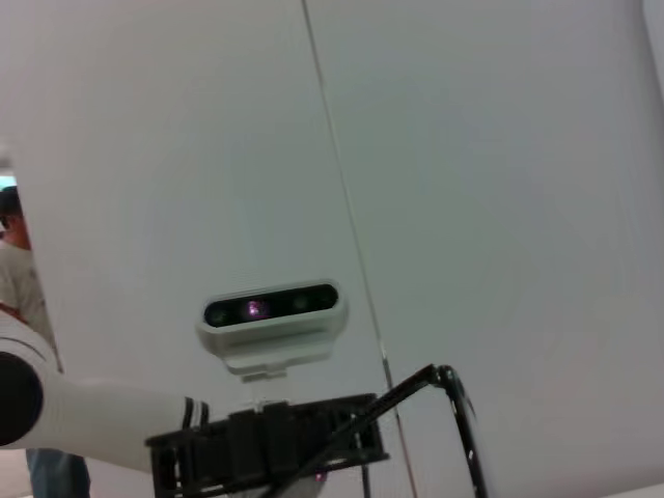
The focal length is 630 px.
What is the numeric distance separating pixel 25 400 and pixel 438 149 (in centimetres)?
53.7

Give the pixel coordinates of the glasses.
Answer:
(464, 420)

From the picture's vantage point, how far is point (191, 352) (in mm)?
790

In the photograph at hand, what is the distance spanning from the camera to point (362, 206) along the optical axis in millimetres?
784

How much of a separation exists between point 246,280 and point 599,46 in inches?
20.56

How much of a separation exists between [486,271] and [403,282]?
0.10 meters

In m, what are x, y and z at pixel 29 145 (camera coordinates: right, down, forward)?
(-0.383, -0.130, 0.785)

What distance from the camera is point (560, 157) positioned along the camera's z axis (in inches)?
30.79

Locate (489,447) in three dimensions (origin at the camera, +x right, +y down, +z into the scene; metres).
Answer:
(0.187, 0.245, 0.788)

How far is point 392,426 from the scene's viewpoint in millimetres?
792

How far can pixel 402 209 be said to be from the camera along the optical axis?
30.86 inches

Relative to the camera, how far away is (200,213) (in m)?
0.78

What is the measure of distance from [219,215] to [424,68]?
313mm

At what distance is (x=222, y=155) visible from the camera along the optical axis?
78.3cm

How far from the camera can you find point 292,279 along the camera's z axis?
2.575 ft
